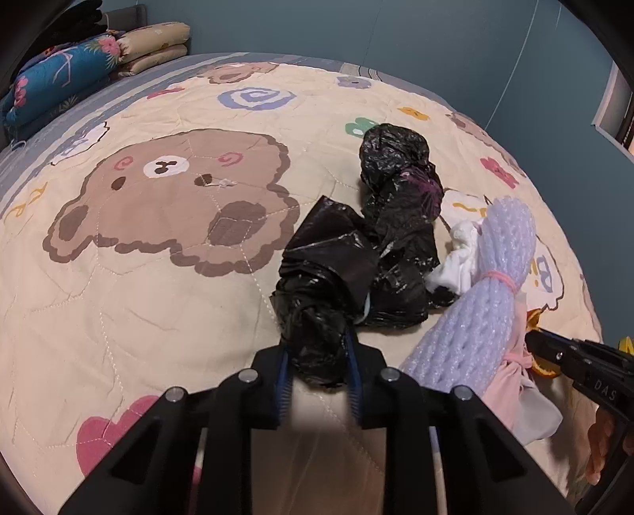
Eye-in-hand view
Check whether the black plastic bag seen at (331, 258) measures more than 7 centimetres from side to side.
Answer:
Nope.
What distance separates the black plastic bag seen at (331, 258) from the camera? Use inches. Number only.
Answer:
4.1
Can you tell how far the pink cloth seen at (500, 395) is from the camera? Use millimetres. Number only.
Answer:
86
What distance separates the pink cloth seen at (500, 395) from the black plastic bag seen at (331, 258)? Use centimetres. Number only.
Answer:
11.5
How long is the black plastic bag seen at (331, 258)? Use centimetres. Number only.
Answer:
7.7
